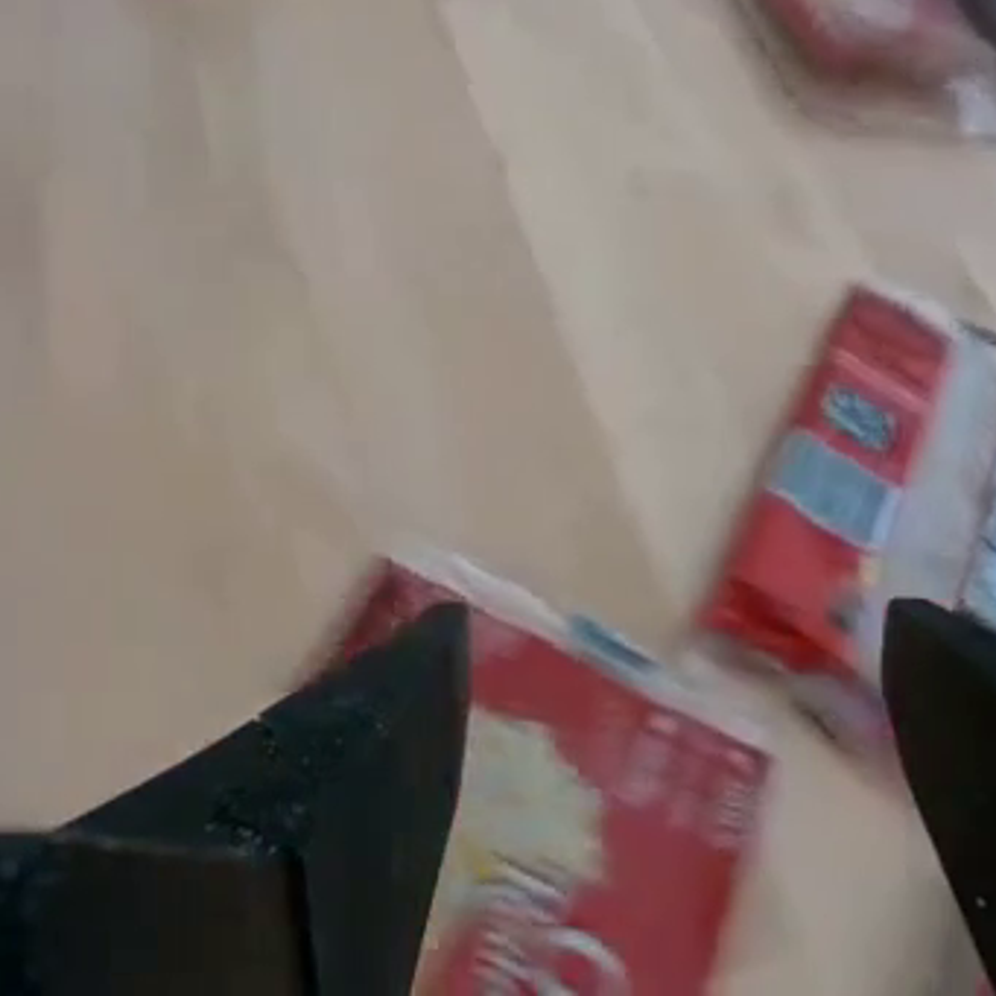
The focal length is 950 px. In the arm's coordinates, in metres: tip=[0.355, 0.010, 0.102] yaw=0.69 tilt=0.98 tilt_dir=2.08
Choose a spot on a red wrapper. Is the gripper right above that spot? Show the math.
Red wrapper: at (614, 778)
Where the gripper would land: (505, 842)
Offset right in the picture ≈ 0.023 m
Offset up in the picture ≈ 0.015 m
Picture right, in the arm's axes = (cos(yaw), sin(yaw)) = (cos(0.69), sin(0.69)) = (0.771, 0.637)
Picture up, in the arm's axes = (-sin(yaw), cos(yaw)) = (-0.637, 0.771)
Move = offset right × picture right + offset up × picture up = 0.023 × (0.771, 0.637) + 0.015 × (-0.637, 0.771) = (0.008, 0.026) m
Target = tip + move = (0.355, 0.010) + (0.008, 0.026) = (0.363, 0.036) m
Distance to move = √(0.008² + 0.026²) = 0.027 m
Lined up (within 0.02 m)? 0.027 ≥ 0.02, so no
